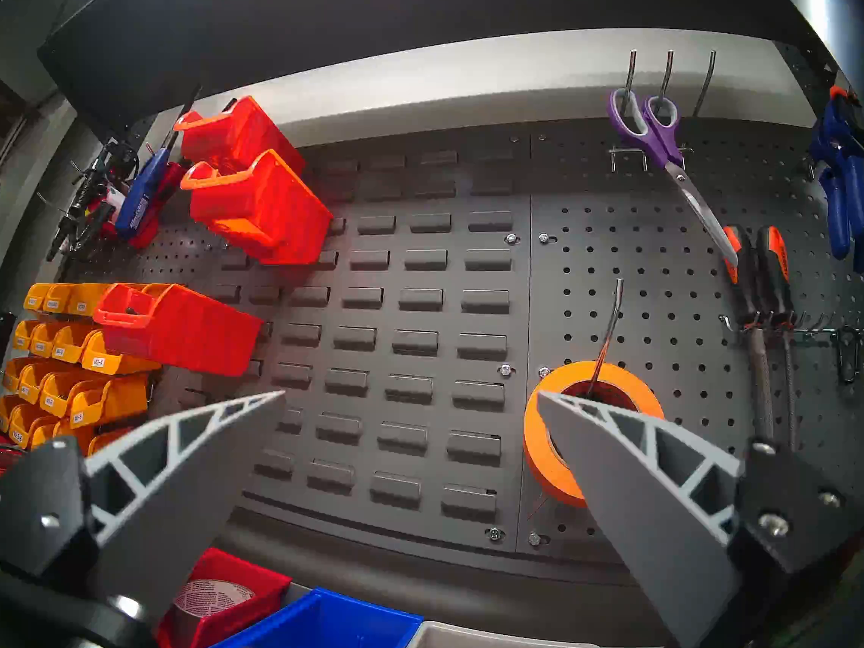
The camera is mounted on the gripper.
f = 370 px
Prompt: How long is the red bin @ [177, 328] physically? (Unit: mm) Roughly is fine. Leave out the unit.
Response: 176

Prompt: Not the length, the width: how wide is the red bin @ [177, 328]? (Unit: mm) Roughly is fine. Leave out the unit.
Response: 77

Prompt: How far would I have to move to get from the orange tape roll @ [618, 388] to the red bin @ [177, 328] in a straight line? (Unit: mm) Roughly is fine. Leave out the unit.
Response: 410

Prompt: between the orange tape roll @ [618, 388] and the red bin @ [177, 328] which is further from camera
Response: red bin

